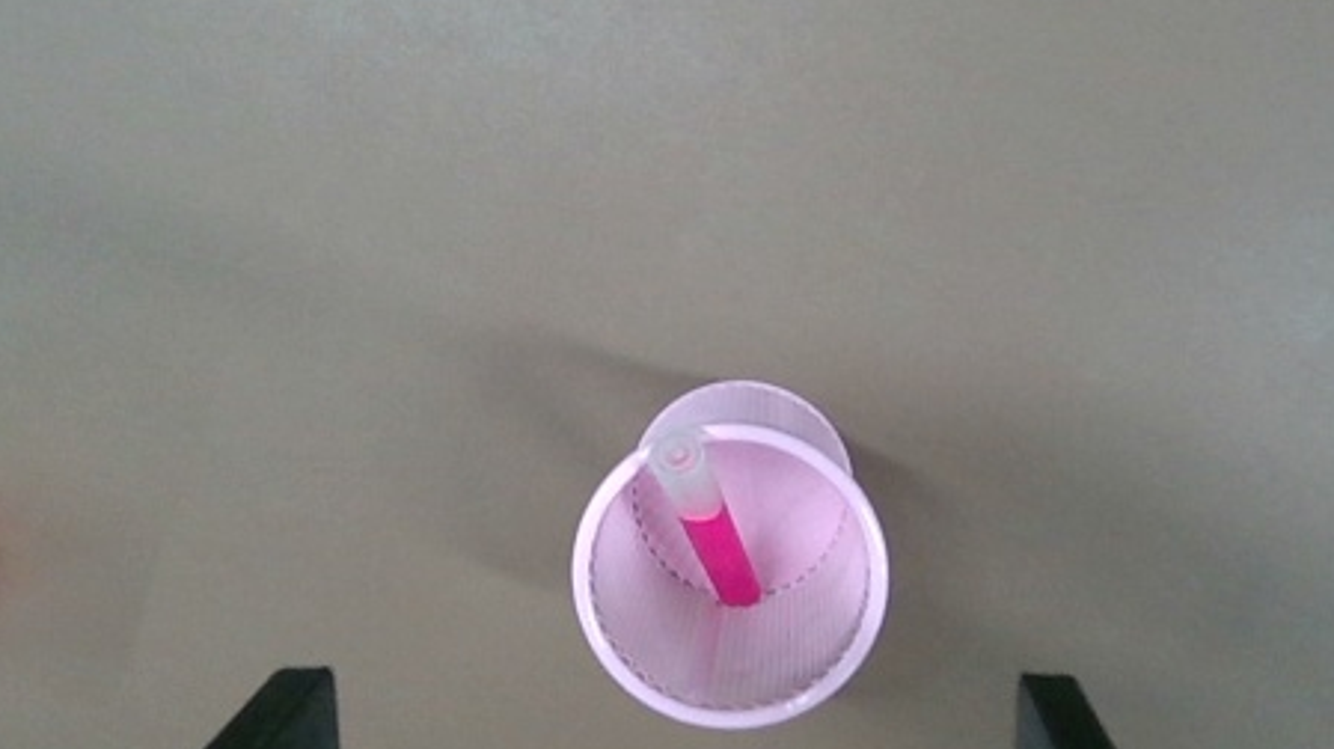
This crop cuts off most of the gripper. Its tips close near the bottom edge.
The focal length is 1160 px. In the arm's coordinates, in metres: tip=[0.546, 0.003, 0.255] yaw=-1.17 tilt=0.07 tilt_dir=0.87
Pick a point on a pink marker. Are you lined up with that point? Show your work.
Pink marker: pixel (678, 465)
Going straight down, the gripper lands at: (745, 464)
Offset right in the picture ≈ -0.014 m
Offset up in the picture ≈ 0.017 m
Picture right, in the arm's axes = (cos(yaw), sin(yaw)) = (cos(-1.17), sin(-1.17)) = (0.390, -0.921)
Picture up, in the arm's axes = (-sin(yaw), cos(yaw)) = (0.921, 0.390)
Move = offset right × picture right + offset up × picture up = -0.014 × (0.390, -0.921) + 0.017 × (0.921, 0.390) = (0.010, 0.020) m
Goal = tip + move = (0.546, 0.003) + (0.010, 0.020) = (0.556, 0.023) m
Length of the move = √(0.010² + 0.020²) = 0.022 m
Lined up (within 0.02 m)? 0.022 ≥ 0.02, so no
